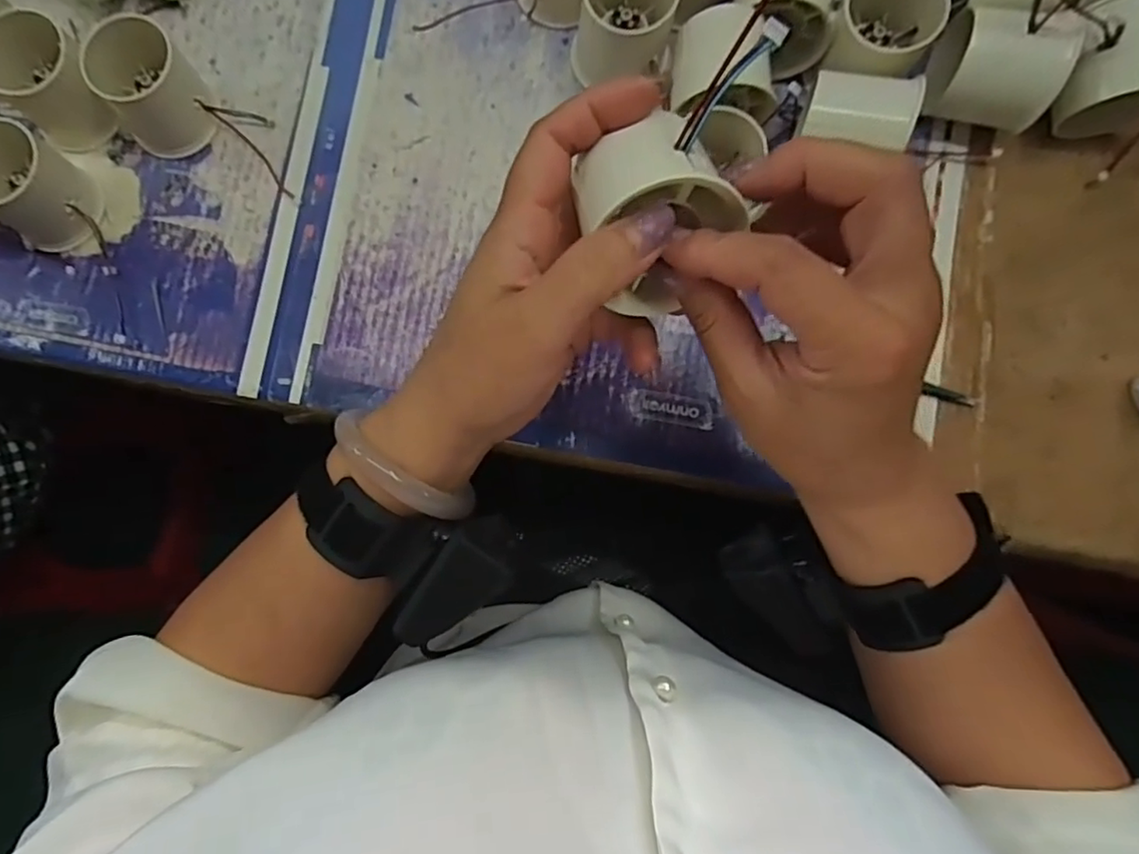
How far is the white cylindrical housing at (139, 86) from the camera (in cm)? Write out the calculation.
Endpoints: (99, 22), (199, 151)
Physical size ≈ 9.4 cm
Size in the image = √((199 - 99)² + (151 - 22)²) = 163 px
Focal length ≈ 620 px
Distance from the camera = focal length × physical size / size in the image = 620 × 9.4 / 163 = 35.8 cm
